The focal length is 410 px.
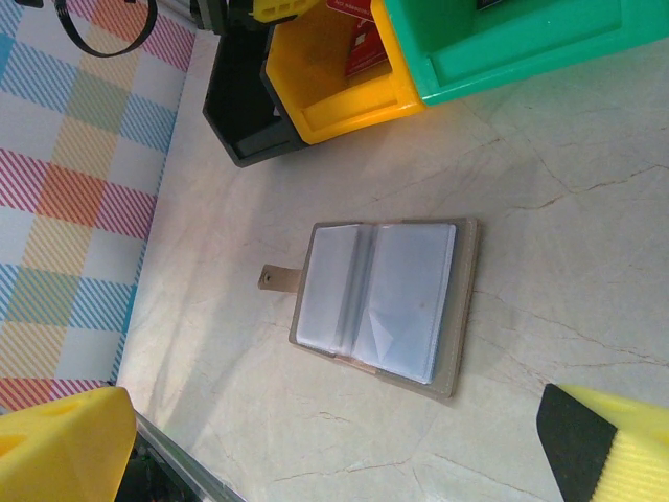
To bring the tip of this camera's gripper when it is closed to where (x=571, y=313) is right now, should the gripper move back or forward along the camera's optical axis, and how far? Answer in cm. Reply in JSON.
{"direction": "forward", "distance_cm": 10.1}

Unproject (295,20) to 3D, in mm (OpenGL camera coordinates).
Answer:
(-28, 187, -329)

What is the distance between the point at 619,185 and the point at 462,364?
0.119m

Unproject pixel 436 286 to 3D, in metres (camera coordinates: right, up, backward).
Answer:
(0.063, -0.020, -0.244)

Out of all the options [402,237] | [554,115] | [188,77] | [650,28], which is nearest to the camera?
[650,28]

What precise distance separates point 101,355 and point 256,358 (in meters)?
0.491

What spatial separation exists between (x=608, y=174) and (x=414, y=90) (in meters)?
0.118

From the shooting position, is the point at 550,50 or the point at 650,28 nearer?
the point at 650,28

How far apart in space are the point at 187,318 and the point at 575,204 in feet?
1.468

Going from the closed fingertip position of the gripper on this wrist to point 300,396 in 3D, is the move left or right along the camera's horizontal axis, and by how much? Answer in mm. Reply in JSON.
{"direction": "left", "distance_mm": 24}

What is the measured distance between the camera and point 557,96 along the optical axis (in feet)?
0.733

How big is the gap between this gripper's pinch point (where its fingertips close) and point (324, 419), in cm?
22.5

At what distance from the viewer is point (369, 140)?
1.093 ft

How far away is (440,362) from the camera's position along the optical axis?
0.761ft

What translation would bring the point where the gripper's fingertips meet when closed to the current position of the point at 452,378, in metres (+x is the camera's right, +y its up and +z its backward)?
(0.066, -0.034, -0.132)

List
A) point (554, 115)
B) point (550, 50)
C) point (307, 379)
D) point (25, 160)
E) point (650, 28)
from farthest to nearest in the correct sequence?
point (25, 160) > point (307, 379) > point (554, 115) > point (550, 50) > point (650, 28)

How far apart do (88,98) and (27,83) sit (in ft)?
0.281

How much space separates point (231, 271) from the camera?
0.458 metres

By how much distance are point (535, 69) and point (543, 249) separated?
9.1 cm

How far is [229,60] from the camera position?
422 mm

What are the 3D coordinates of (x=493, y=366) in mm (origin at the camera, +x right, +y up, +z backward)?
(87, -60, -216)

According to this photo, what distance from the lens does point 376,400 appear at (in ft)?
0.882

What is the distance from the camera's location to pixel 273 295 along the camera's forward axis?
384 mm

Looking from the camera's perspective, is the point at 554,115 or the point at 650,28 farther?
the point at 554,115

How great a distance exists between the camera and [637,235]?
181 millimetres

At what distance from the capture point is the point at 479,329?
227 mm

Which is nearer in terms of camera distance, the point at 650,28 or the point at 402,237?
the point at 650,28
